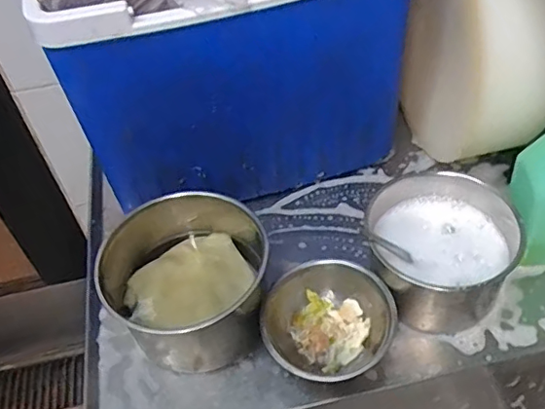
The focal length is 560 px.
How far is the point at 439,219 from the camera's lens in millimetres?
711

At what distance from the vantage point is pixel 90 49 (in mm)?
601

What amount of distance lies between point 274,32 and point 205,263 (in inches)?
11.53

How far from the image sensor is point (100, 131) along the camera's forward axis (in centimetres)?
70.9

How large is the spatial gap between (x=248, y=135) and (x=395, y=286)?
0.27 meters

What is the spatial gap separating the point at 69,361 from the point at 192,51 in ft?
4.48

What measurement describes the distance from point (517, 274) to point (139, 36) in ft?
1.79

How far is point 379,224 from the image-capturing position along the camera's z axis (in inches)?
28.12

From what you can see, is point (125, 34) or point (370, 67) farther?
point (370, 67)

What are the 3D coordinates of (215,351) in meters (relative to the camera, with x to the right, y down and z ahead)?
(-0.069, 0.177, 0.674)

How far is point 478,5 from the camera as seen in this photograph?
63.5 centimetres

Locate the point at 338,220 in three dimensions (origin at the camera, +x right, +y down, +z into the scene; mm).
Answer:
(96, 23, 814)

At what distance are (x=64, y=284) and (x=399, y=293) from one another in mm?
1085

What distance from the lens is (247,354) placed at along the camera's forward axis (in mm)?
683

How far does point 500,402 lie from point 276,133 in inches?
18.62

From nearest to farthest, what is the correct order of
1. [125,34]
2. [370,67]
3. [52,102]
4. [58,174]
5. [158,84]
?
[125,34] < [158,84] < [370,67] < [52,102] < [58,174]

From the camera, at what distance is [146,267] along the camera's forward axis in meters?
0.72

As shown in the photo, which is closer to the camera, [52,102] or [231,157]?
[231,157]

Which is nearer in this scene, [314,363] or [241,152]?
[314,363]

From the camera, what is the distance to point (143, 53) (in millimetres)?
613

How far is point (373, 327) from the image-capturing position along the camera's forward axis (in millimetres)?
677

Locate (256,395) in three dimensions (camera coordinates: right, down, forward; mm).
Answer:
(-19, 224, 653)

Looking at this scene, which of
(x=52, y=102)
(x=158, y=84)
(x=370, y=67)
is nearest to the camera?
(x=158, y=84)
